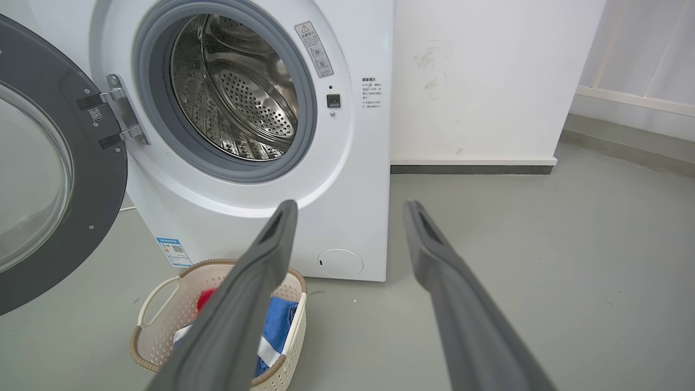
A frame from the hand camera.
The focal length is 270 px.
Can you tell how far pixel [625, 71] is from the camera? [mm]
~1198 mm.

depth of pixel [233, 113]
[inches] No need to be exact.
~35 in.

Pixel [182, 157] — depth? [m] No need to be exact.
~0.57 m.

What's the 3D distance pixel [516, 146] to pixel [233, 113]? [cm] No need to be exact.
~105 cm.

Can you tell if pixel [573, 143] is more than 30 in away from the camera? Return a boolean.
True

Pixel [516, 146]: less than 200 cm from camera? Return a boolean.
True

